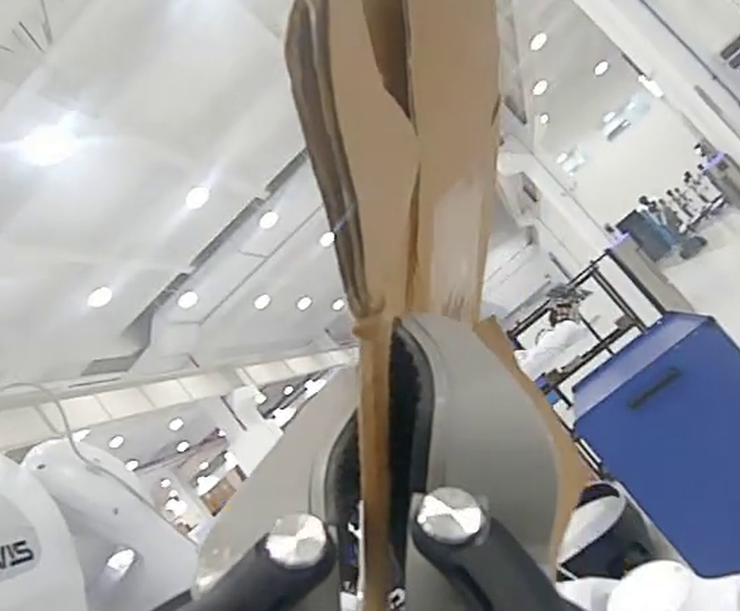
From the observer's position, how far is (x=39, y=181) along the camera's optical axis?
4900mm

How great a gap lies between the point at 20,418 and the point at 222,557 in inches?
262.65

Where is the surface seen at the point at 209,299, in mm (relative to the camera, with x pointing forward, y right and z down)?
(6504, -1525, -90)

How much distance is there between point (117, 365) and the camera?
660.2cm

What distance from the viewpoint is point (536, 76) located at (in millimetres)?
5889

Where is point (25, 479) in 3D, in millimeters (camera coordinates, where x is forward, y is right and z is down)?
(401, -218, 110)

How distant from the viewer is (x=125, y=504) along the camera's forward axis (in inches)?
20.61

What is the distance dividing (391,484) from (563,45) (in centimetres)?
637.3

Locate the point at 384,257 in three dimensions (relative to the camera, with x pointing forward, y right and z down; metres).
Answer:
(0.109, 0.004, -0.008)

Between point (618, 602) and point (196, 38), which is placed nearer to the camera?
point (618, 602)

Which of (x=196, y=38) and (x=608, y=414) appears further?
(x=196, y=38)

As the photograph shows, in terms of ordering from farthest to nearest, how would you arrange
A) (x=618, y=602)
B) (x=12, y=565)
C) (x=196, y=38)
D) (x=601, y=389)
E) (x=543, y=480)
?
(x=196, y=38) → (x=601, y=389) → (x=618, y=602) → (x=12, y=565) → (x=543, y=480)

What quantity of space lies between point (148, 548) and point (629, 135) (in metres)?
6.206

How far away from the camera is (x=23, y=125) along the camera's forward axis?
15.200 feet

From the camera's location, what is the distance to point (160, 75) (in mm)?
5024

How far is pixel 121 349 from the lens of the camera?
6.522 metres

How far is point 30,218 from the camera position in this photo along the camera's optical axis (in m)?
5.028

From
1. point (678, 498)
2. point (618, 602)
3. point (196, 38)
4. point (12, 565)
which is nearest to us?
point (12, 565)

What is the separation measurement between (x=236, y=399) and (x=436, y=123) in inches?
257.41

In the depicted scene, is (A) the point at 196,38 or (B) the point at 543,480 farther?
(A) the point at 196,38

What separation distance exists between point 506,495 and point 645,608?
48.6 cm

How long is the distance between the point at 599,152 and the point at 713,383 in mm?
4999

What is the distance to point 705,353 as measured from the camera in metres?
1.467
